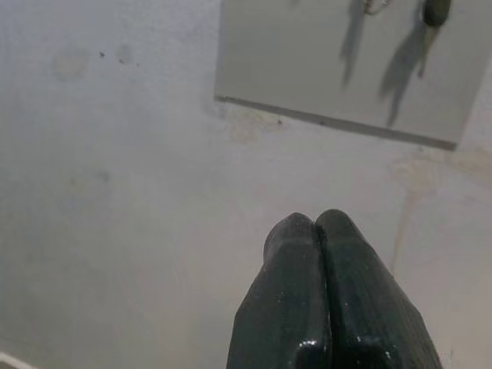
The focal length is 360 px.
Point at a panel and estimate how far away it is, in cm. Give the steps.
Location: (300, 62)
Edges: (216, 75), (483, 75)
Size in pixels = 483 - 216 = 267 px
Real size ≈ 30.5 cm
Depth = focal length · real size / size in pixels = 360 · 30.5 / 267 = 41.1 cm
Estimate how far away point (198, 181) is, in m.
0.530
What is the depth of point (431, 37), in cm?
35.3
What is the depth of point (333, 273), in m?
0.069
